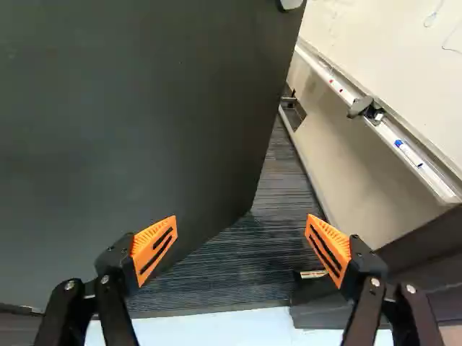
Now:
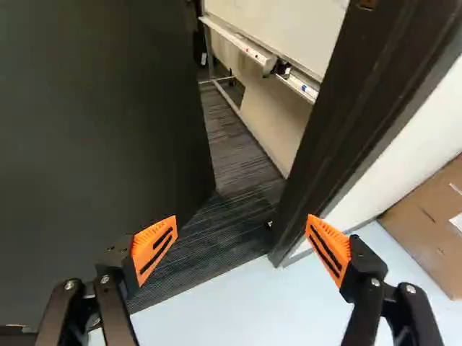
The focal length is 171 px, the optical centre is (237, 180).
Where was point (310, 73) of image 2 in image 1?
[410, 128]
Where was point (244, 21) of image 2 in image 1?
[335, 51]
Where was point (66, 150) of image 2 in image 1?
[136, 154]
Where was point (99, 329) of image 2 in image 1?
[98, 323]
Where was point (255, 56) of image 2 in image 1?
[339, 90]
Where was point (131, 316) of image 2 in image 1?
[133, 320]
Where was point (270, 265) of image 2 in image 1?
[289, 321]
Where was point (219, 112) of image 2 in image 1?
[272, 130]
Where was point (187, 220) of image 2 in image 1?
[212, 235]
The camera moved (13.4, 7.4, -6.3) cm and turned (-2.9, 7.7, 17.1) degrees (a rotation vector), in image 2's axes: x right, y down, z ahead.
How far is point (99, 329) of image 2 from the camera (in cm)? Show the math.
Same point in image 1: (98, 323)
Lens distortion: too large to triangulate
Depth ≈ 74.4 cm
